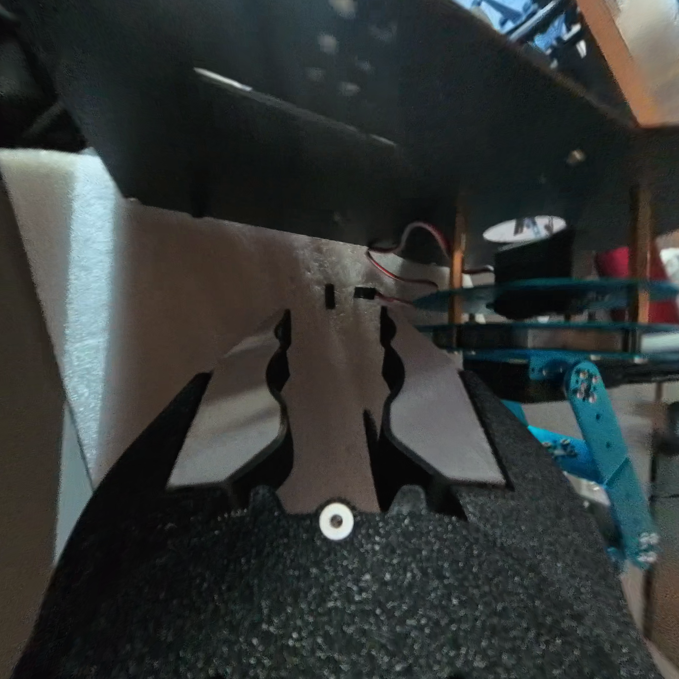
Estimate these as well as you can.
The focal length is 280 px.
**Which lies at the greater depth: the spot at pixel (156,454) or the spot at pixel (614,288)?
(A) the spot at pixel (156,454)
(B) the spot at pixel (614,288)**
(B)

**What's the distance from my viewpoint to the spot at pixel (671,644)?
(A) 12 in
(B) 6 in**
(A)

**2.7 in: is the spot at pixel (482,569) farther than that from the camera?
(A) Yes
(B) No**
(B)

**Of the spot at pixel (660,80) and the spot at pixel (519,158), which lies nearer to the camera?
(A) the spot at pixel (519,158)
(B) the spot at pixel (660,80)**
(A)

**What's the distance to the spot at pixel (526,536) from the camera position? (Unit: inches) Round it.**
2 in

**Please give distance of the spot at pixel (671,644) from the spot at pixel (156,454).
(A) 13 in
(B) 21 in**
(B)

